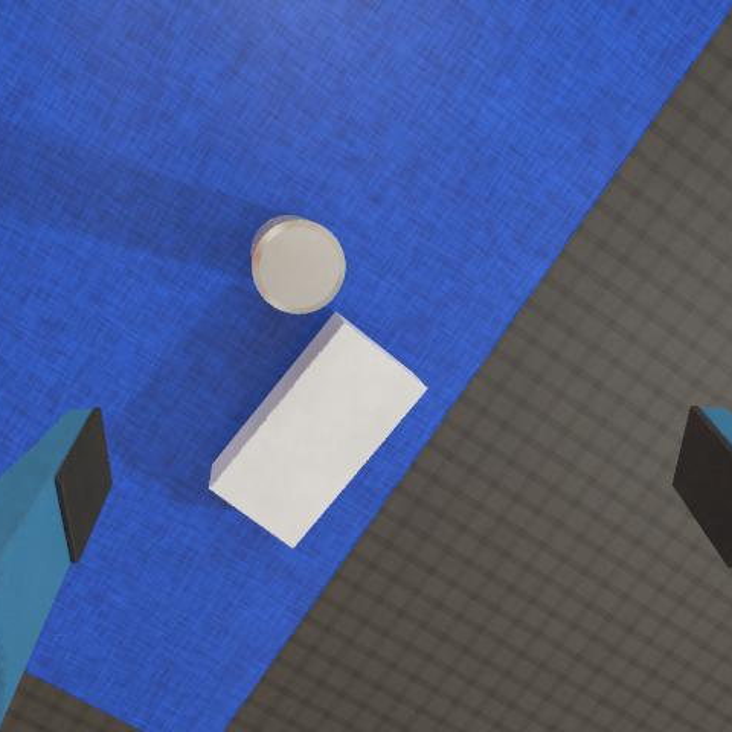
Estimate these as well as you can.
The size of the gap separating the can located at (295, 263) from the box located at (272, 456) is 30 millimetres.
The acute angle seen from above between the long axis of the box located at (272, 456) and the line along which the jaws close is 51°.
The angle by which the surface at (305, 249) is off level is 0°.
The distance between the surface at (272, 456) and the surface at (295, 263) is 163 millimetres.
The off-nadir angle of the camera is 15°.
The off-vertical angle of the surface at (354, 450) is 90°.
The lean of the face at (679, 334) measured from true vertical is 90°.
